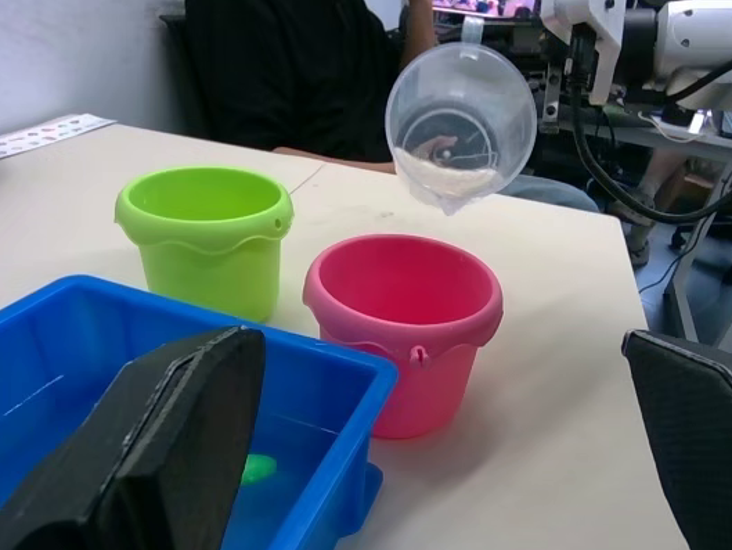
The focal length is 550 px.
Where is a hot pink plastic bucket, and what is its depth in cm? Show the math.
Pixel: (411, 301)
Edge pixels: (369, 235), (460, 402)
Size in the image = √((460 - 369)² + (402 - 235)²) = 190 px
Physical size ≈ 12.5 cm
Depth = focal length · physical size / size in the image = 550 · 12.5 / 190 = 36.2 cm
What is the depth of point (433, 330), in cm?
28.7
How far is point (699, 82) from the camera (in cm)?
32.8
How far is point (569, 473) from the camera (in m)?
0.335
